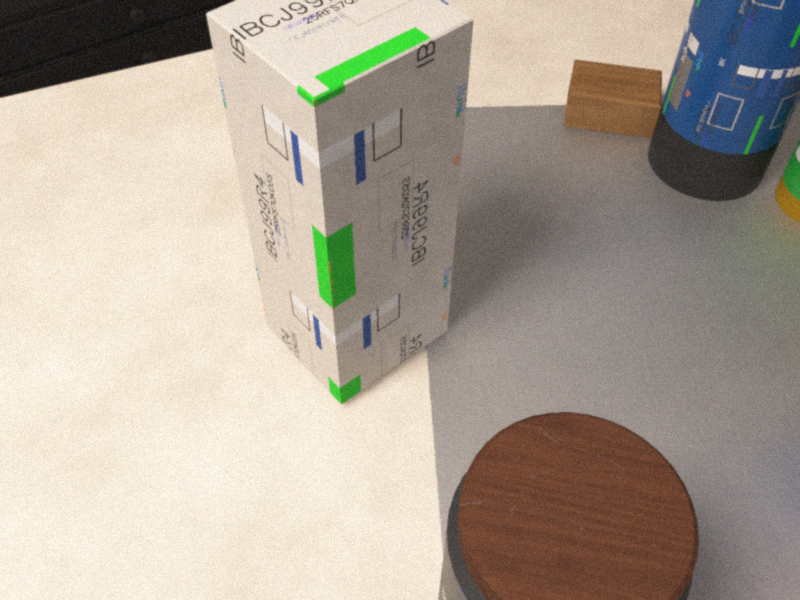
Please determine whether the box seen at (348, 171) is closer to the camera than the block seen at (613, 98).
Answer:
Yes.
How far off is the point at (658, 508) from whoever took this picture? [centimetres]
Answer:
26.7
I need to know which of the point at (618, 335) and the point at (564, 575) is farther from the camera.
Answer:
point at (618, 335)
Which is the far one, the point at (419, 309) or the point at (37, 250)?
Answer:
point at (37, 250)
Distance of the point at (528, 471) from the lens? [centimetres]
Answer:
27.5
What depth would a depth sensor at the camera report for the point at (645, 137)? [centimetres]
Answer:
57.6
